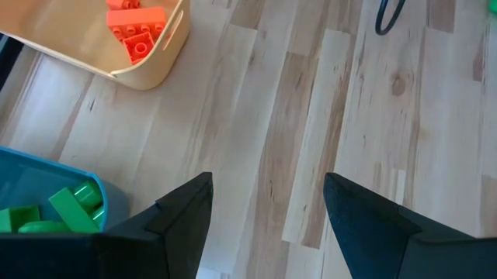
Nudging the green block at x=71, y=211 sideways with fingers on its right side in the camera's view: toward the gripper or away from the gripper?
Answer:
away from the gripper
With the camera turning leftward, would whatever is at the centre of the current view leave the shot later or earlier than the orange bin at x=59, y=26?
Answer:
earlier
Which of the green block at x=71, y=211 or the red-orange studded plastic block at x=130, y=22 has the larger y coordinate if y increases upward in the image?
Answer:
the red-orange studded plastic block
